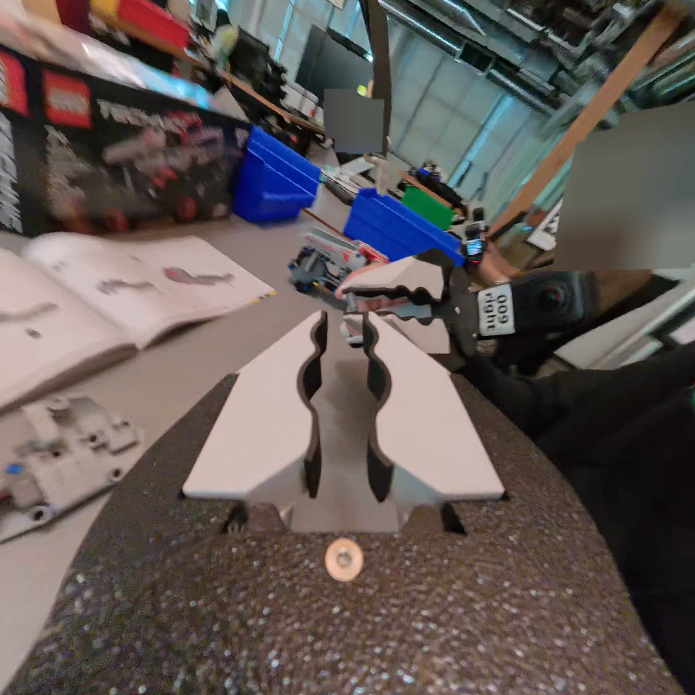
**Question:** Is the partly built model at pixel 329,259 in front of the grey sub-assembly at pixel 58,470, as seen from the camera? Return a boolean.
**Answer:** false

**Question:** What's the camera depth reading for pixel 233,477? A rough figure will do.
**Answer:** around 66 millimetres

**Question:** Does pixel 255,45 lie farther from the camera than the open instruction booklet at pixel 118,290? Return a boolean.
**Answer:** true

